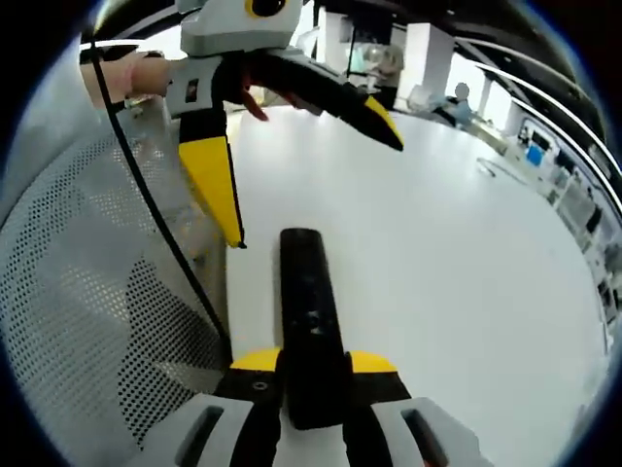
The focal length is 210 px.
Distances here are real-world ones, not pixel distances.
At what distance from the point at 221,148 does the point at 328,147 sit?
0.972 feet

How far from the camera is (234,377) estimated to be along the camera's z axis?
0.232ft

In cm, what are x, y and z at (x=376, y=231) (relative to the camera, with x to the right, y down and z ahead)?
(6.5, -2.1, 20.0)

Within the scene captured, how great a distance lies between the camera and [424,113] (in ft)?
5.548

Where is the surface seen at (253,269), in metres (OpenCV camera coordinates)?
(-0.048, 0.014, 0.165)

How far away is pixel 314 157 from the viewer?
298 millimetres

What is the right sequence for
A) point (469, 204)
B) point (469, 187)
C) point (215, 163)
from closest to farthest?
point (215, 163) < point (469, 204) < point (469, 187)

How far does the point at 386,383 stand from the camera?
0.068 m

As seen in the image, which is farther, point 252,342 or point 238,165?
point 238,165

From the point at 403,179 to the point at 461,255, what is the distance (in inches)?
5.76

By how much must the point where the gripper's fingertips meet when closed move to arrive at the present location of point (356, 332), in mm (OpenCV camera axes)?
(20, 2, 9)

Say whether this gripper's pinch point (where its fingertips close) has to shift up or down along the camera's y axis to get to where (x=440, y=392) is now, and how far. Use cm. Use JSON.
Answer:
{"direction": "down", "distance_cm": 4.8}

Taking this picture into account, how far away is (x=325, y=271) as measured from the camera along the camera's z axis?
14.6cm

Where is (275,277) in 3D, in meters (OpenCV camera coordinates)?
(-0.029, 0.021, 0.161)

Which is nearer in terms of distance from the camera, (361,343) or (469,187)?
(361,343)

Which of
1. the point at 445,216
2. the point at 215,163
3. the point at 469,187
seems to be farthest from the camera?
the point at 469,187

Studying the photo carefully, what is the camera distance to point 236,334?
12.9 cm

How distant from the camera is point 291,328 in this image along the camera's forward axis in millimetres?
119

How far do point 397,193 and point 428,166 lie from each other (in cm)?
15.1

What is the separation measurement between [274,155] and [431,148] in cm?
38.1

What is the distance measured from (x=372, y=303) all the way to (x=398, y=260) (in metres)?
0.053

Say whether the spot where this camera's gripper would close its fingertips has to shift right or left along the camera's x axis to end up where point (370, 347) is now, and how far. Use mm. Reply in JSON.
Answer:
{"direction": "right", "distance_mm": 30}

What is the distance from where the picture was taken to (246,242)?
0.182 metres

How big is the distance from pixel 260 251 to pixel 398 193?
191 millimetres

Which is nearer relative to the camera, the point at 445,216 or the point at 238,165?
the point at 445,216

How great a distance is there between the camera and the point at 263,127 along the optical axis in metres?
0.397

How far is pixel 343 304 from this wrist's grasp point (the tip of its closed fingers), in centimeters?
3.0
